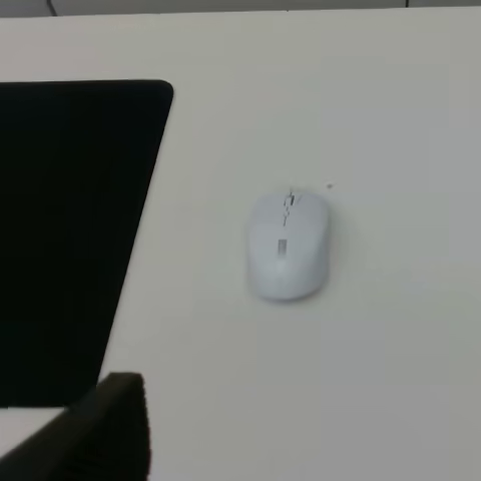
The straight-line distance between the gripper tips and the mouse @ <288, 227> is 31.4 cm.
